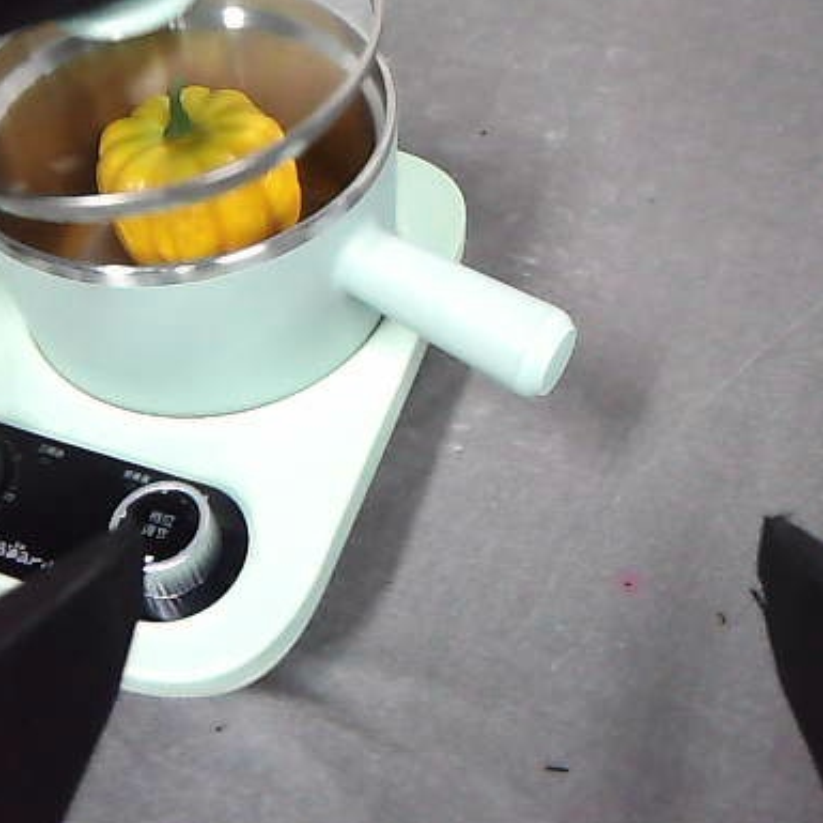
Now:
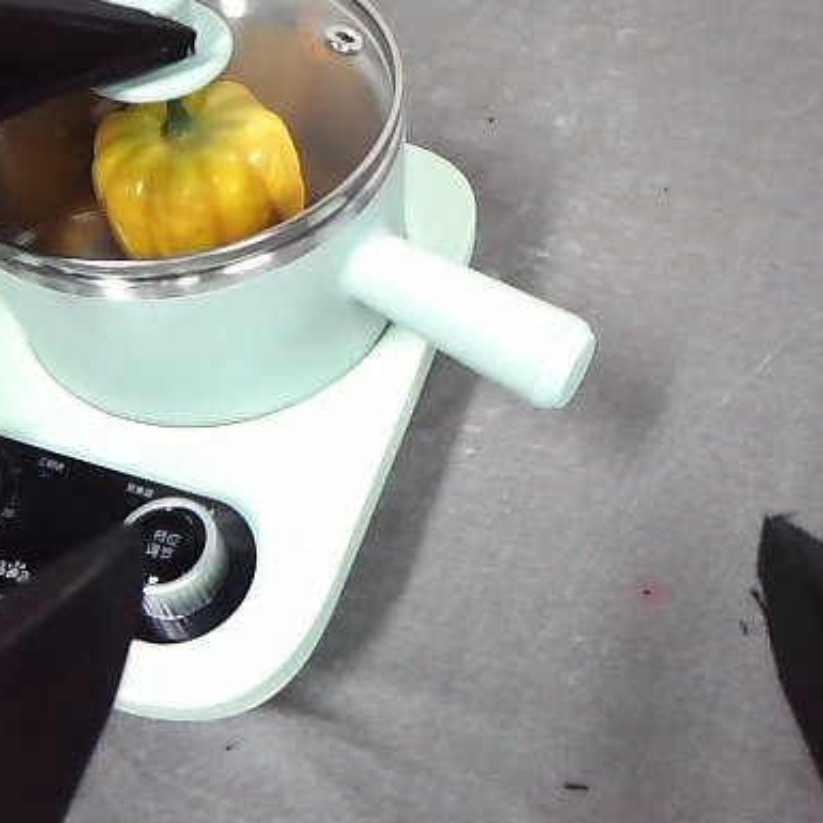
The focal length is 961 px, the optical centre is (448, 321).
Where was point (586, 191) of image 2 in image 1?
[575, 201]
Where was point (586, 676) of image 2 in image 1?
[568, 663]
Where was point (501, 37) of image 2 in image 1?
[494, 54]
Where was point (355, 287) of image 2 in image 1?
[348, 281]
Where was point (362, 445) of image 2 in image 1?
[352, 436]
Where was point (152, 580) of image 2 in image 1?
[148, 559]
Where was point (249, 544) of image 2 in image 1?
[241, 527]
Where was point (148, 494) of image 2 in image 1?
[145, 480]
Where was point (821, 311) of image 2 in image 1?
[801, 317]
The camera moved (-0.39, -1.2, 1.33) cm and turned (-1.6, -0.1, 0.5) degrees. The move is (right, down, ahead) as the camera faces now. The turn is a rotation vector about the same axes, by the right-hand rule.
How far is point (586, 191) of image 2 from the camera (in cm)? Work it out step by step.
Match in image 1: (575, 201)
Lens distortion: small
With the camera's turn undone = (575, 201) rotated by (1.6, 0.1, -0.5) degrees = (576, 172)
Parallax in y = 172 - 191 = -19 px
Pixels from centre = 172 - 321 = -149 px
Depth = (focal length * move down - pixels from centre * move ahead) / parallax = (961 * (-1.2) - (-149) * 1.33) / (-19) = (-1153.2 - (-198.17)) / (-19) = -955.03 / (-19) = 50.3 cm
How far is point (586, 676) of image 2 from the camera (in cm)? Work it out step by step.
Match in image 1: (568, 663)
Lens distortion: small
With the camera's turn undone = (568, 663) rotated by (1.6, 0.1, -0.5) degrees = (571, 632)
Parallax in y = 632 - 676 = -44 px
Pixels from centre = 632 - 321 = 311 px
Depth = (focal length * move down - pixels from centre * move ahead) / parallax = (961 * (-1.2) - 311 * 1.33) / (-44) = (-1153.2 - 413.63) / (-44) = -1566.83 / (-44) = 35.6 cm
